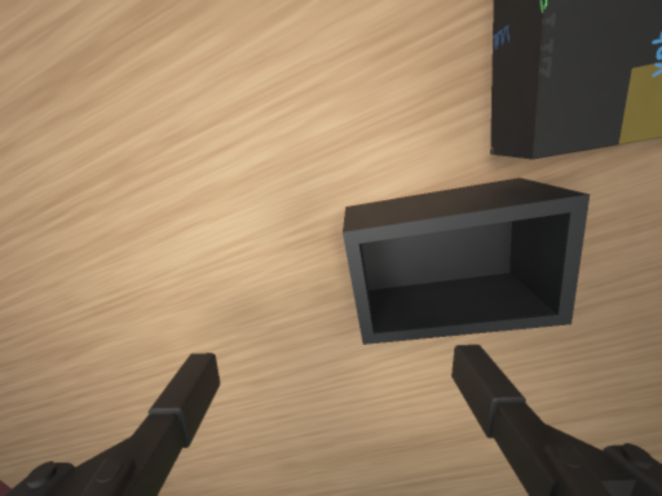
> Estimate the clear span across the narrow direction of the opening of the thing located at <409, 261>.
6.2 cm
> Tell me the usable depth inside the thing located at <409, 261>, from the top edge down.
5.4 cm
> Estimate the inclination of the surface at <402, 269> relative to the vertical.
90 deg
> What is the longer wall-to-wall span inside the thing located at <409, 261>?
10.7 cm
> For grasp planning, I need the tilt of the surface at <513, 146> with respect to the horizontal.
90 deg
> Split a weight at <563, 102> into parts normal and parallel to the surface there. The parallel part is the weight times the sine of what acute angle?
0 deg
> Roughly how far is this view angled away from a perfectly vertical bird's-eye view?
22 deg
